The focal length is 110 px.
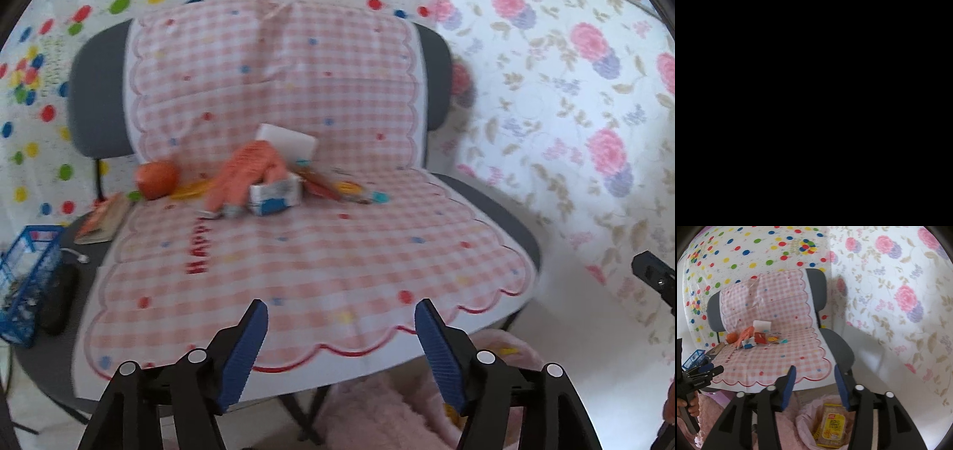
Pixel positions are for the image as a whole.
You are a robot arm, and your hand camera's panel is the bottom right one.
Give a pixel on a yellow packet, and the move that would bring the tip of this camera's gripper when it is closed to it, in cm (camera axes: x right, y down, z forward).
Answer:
[832,422], offset (7.7, 31.7, 23.8)

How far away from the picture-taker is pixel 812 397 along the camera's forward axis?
0.704m

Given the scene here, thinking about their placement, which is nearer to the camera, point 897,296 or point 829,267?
point 897,296

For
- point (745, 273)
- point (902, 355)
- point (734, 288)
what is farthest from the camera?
point (745, 273)

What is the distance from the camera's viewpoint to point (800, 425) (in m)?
0.310

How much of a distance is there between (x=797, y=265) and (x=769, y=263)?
209 mm

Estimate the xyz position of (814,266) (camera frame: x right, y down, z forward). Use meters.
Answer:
(0.002, -0.570, 0.658)

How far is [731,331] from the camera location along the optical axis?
52.9 centimetres

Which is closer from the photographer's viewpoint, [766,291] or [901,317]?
[901,317]

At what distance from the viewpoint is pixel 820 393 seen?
28.70 inches

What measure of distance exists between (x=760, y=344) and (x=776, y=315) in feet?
0.620

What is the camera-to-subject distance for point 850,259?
0.483 metres

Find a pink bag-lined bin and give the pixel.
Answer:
(807, 420)

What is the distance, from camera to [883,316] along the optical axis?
42.3 centimetres

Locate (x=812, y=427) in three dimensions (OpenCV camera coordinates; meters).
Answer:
(-0.008, 0.387, 0.373)

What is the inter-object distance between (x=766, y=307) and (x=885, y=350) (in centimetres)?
67.0

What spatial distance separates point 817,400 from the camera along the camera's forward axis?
1.298 feet

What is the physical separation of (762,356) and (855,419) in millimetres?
389

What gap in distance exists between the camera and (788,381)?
0.276 feet
